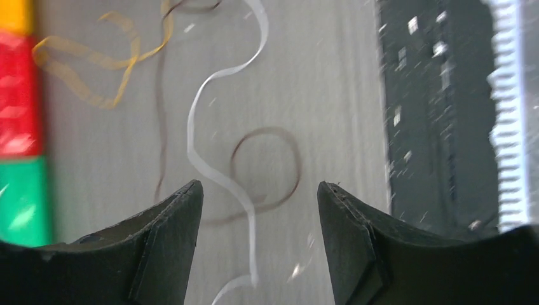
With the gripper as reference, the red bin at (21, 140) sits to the left.
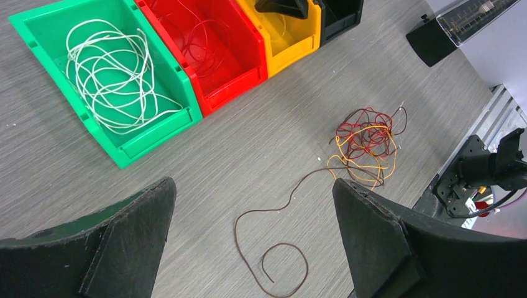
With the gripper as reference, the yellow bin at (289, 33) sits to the right.
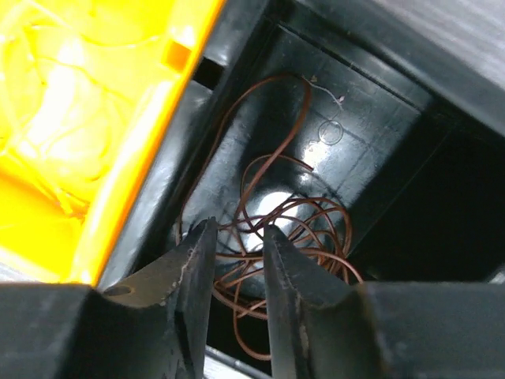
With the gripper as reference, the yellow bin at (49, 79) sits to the left.
